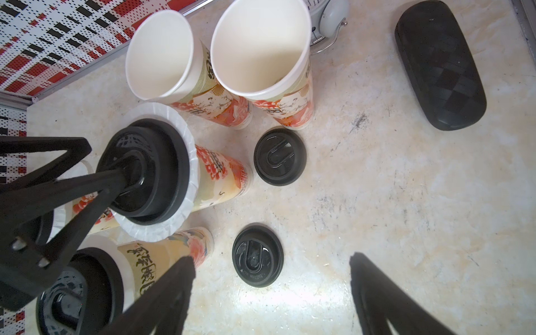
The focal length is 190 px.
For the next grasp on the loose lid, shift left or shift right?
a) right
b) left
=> b)
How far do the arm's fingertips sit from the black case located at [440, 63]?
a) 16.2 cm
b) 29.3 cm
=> b)
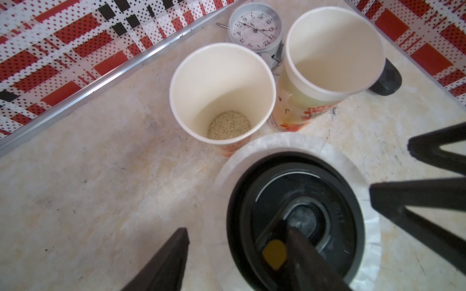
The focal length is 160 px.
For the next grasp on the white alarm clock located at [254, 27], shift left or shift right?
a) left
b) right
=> b)
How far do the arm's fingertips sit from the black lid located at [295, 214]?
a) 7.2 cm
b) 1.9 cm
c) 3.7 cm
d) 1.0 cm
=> c)
